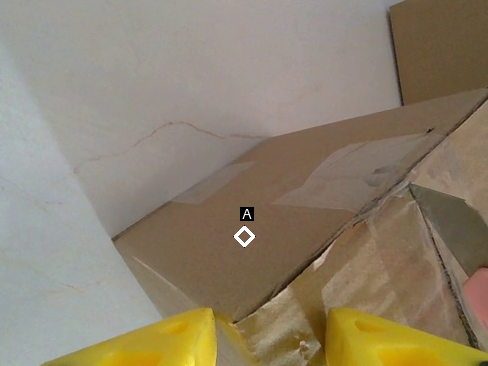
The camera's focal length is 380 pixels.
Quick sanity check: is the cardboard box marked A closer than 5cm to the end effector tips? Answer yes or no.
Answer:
yes
